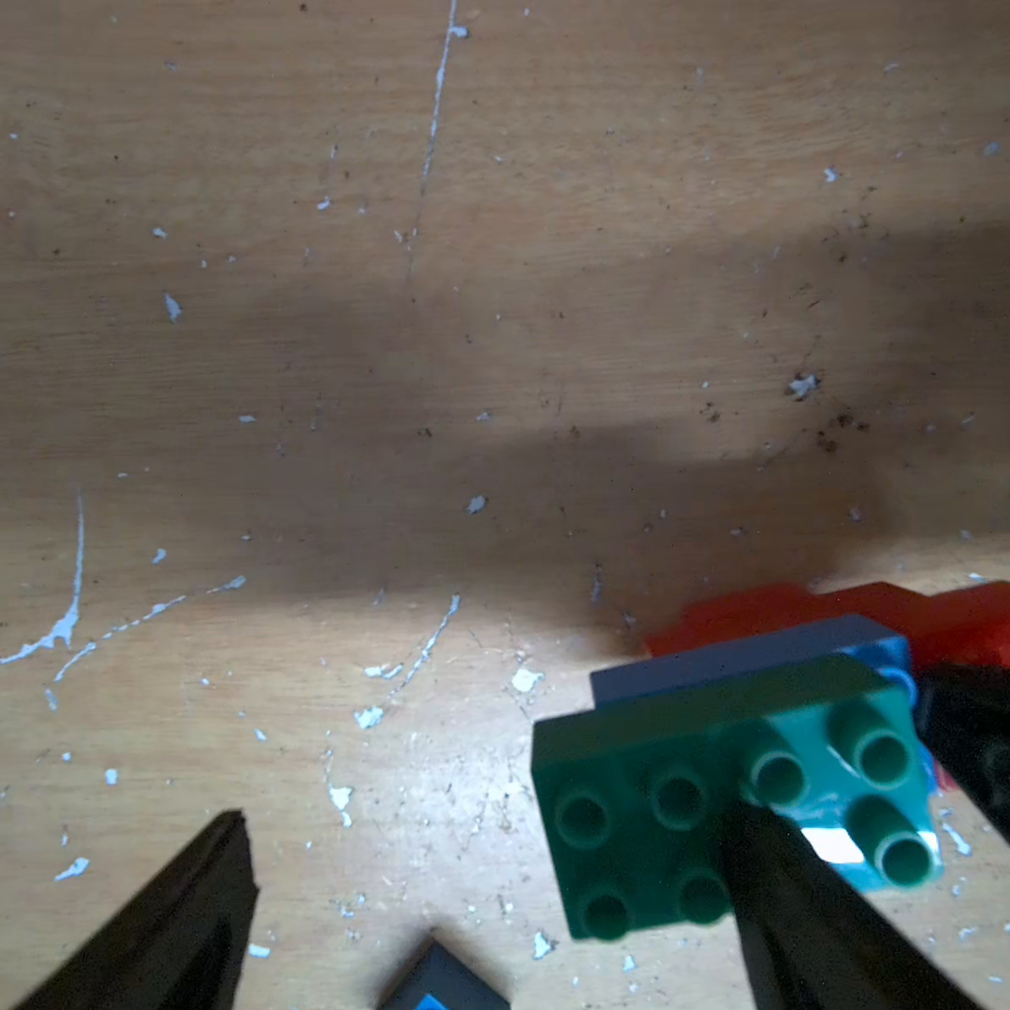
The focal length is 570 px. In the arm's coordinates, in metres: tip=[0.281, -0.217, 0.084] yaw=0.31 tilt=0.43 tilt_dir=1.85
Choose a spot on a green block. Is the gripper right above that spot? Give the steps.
Green block: at (643, 837)
Spot straight below the gripper: (473, 679)
Error right in the image ≈ 0.026 m
Error up in the image ≈ 0.004 m
Image right, in the arm's axes = (cos(yaw), sin(yaw)) = (cos(0.31), sin(0.31)) = (0.952, 0.305)
Image up, in the arm's axes = (-sin(yaw), cos(yaw)) = (-0.305, 0.952)
Move = error right × image right + error up × image up = 0.026 × (0.952, 0.305) + 0.004 × (-0.305, 0.952) = (0.024, 0.012) m
New position = tip + move = (0.281, -0.217) + (0.024, 0.012) = (0.305, -0.205) m
Distance to move = √(0.024² + 0.012²) = 0.027 m
Lined up (within 0.02 m)? 0.027 ≥ 0.02, so no
